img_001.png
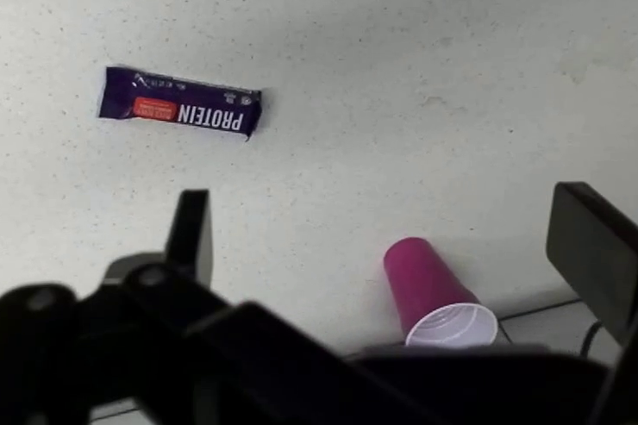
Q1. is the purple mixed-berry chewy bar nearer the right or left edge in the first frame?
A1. left

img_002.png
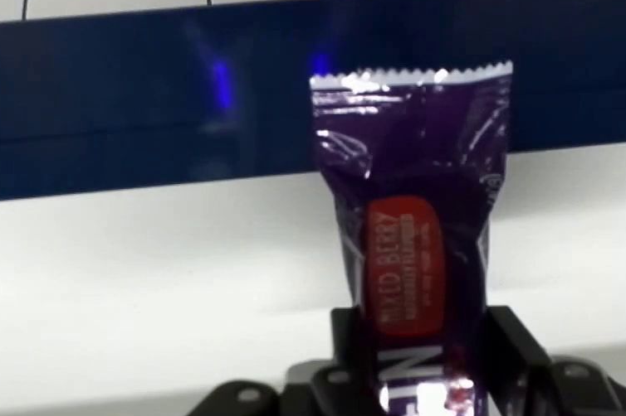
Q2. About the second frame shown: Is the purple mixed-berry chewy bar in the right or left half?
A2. right

